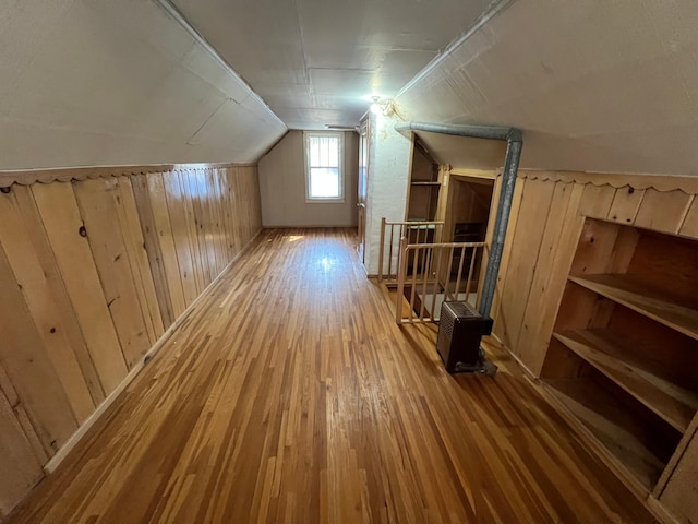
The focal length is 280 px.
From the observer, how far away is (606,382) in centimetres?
198

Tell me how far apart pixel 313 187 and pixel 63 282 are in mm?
5373

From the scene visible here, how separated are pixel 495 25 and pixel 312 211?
558 cm

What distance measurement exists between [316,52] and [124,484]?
262cm

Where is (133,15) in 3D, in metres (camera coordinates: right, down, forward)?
(-0.88, -1.00, 1.16)

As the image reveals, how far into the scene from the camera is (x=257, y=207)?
6.15 metres

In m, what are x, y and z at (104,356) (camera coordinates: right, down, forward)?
(-1.54, 0.59, 1.79)

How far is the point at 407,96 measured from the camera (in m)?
2.74

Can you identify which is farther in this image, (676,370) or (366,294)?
(366,294)

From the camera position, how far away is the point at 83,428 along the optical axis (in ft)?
5.32

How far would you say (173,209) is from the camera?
8.71 feet

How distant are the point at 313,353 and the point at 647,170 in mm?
2326

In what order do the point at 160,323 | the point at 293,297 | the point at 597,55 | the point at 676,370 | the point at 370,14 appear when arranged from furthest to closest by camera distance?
the point at 293,297 → the point at 160,323 → the point at 676,370 → the point at 370,14 → the point at 597,55

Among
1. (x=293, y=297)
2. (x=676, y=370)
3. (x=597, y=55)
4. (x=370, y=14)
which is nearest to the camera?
(x=597, y=55)

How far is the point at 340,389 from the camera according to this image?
6.61 ft

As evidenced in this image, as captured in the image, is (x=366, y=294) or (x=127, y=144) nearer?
(x=127, y=144)

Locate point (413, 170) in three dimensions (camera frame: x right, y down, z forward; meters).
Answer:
(1.00, -1.41, 4.41)

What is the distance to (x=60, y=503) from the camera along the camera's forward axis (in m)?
1.32

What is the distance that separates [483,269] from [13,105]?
304 cm

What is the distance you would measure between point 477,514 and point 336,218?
5909mm

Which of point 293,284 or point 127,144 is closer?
point 127,144

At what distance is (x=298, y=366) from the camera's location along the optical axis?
2.23 m

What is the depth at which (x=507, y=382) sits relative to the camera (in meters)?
2.09
